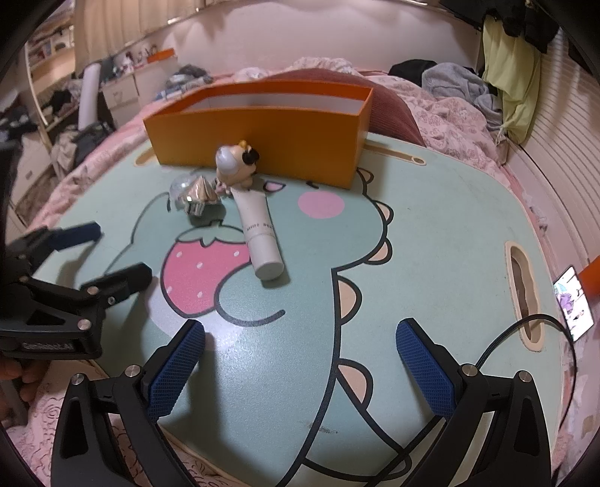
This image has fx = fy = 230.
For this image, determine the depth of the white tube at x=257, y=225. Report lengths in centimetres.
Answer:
Approximately 13.9 cm.
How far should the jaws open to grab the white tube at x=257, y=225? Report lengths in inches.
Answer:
About 0.7 in across.
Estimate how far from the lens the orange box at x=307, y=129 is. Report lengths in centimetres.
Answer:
Depth: 15.6 cm.
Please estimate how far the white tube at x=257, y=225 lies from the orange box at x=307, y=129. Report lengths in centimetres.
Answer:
Somewhere around 8.5 cm.
